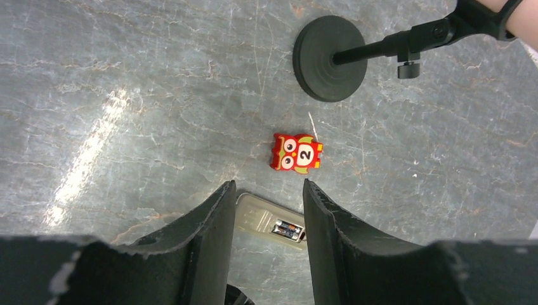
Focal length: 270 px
What side-to-side motion aligns the claw with the small red owl gadget? Use centimetres. Positive means left.
-3.4
how far forward along the tool axis is the small red owl gadget relative to the finger tips
Use centimetres.
16.0
